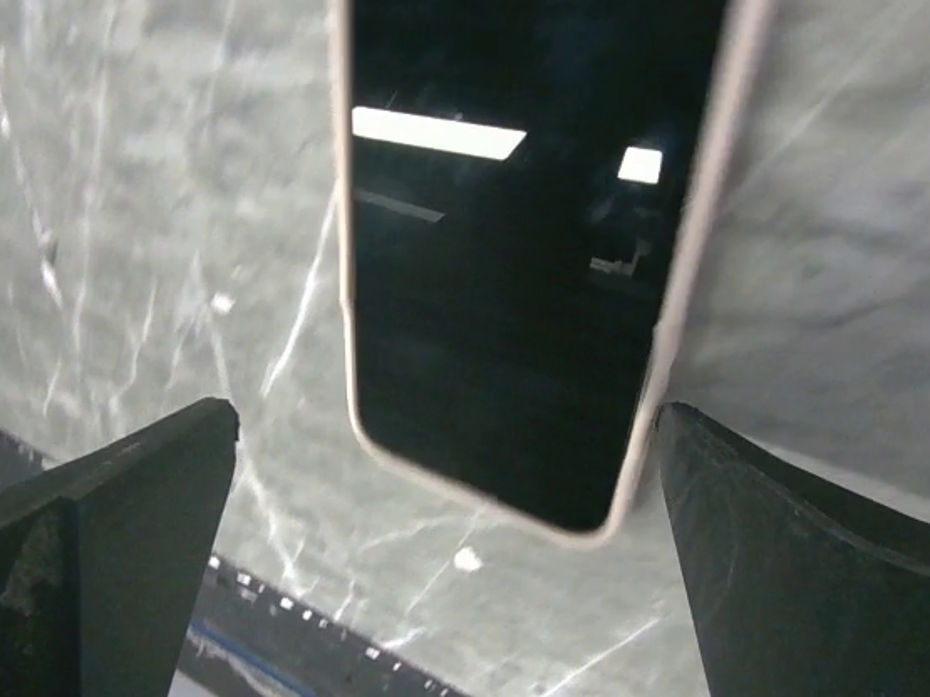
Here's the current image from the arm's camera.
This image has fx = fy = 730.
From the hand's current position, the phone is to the right.
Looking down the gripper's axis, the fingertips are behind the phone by 3.8cm.
